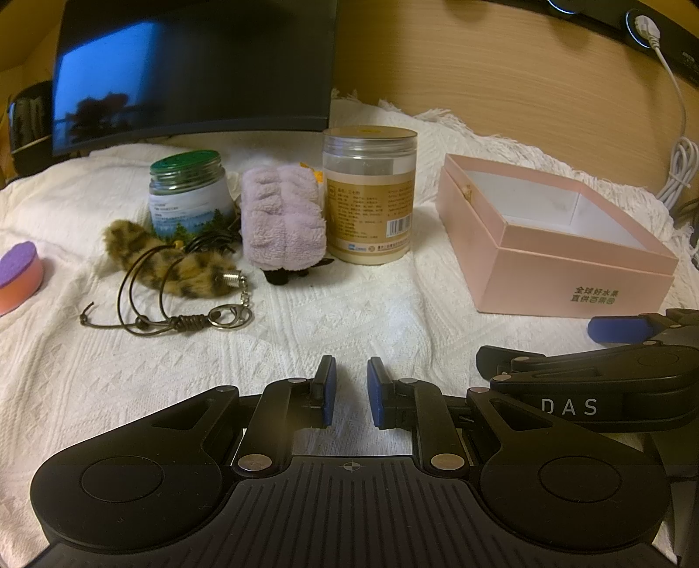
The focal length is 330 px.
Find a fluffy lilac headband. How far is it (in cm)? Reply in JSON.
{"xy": [282, 218], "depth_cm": 20.2}
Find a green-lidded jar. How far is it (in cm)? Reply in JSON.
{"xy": [189, 197], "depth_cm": 23.5}
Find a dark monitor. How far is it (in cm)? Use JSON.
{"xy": [192, 70], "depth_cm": 32.4}
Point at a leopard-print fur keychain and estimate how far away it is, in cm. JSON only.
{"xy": [167, 262], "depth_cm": 21.3}
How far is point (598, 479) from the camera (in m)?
0.04
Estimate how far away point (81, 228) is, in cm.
26.5
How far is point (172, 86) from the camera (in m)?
0.34
